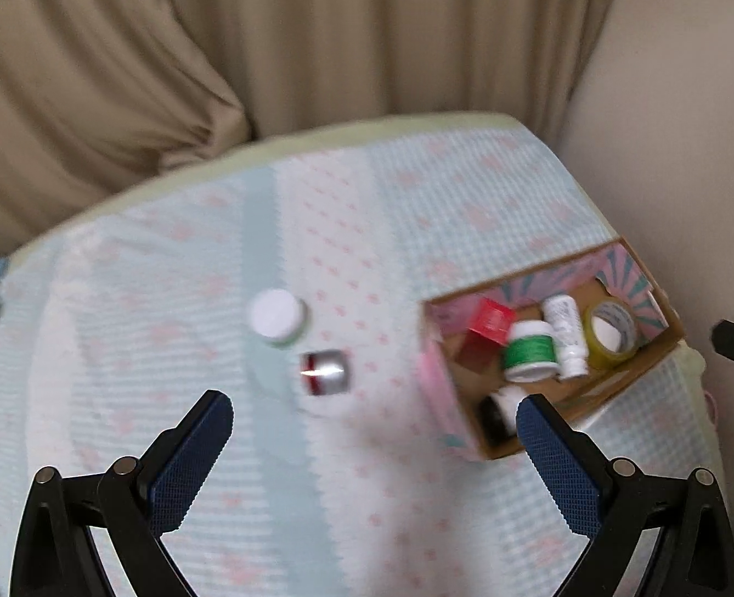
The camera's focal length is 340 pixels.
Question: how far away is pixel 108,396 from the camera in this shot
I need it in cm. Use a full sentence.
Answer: The distance from the camera to pixel 108,396 is 35.3 cm.

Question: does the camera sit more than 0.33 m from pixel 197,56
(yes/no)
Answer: yes

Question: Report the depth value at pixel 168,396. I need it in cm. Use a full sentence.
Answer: From the viewpoint of this photo, pixel 168,396 is 35.5 cm away.

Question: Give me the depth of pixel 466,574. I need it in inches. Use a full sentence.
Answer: The range from the camera to pixel 466,574 is 9.2 in.

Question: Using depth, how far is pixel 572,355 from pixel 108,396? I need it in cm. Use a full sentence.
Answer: The estimated distance from pixel 108,396 to pixel 572,355 is 60.2 cm.

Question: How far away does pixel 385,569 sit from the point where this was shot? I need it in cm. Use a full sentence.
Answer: The distance from the camera to pixel 385,569 is 24.5 cm.

